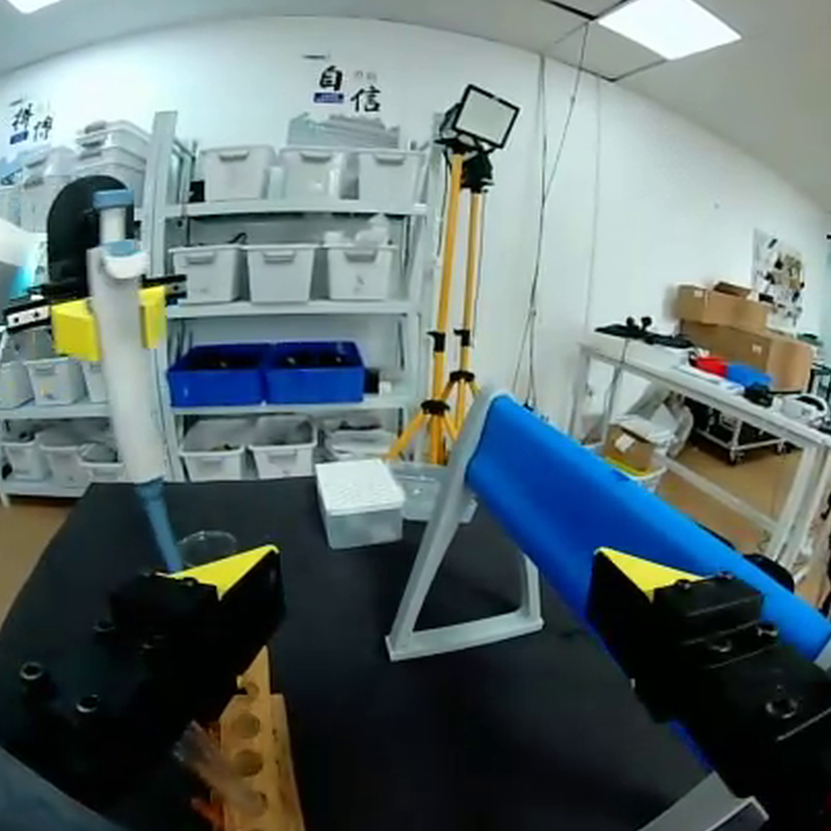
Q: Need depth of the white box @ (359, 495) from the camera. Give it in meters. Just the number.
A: 0.551
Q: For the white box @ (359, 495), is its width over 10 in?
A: no
